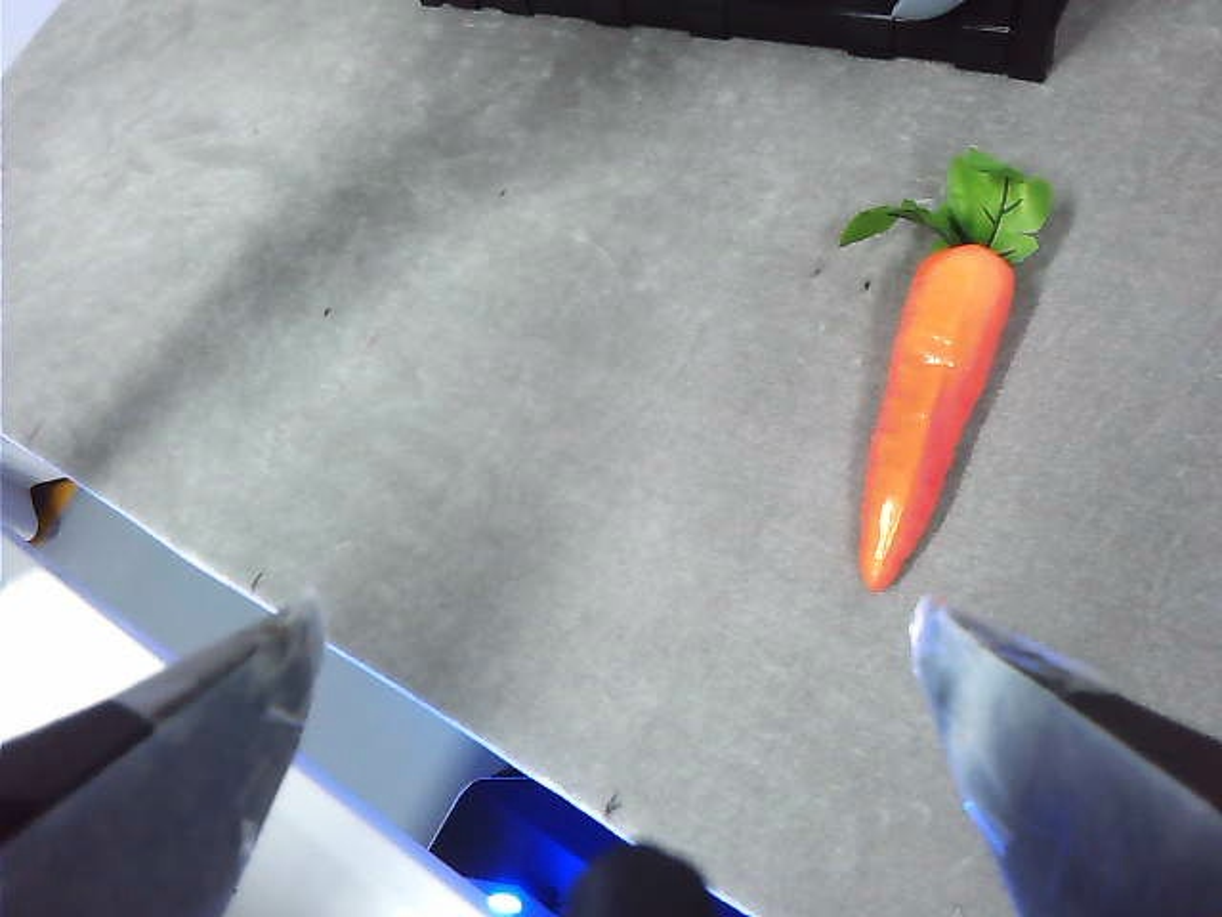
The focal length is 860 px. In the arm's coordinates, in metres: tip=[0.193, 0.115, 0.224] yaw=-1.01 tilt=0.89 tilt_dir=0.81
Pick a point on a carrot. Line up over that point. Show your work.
Carrot: pixel (961, 295)
Spot straight below the gripper: (789, 790)
Error right in the image ≈ 0.085 m
Error up in the image ≈ 0.173 m
Image right, in the arm's axes = (cos(yaw), sin(yaw)) = (cos(-1.01), sin(-1.01)) = (0.532, -0.847)
Image up, in the arm's axes = (-sin(yaw), cos(yaw)) = (0.847, 0.532)
Move = error right × image right + error up × image up = 0.085 × (0.532, -0.847) + 0.173 × (0.847, 0.532) = (0.192, 0.020) m
Target = tip + move = (0.193, 0.115) + (0.192, 0.020) = (0.385, 0.135) m
Distance to move = √(0.192² + 0.020²) = 0.193 m
Lined up to begin with (within 0.02 m)? 0.193 ≥ 0.02, so no
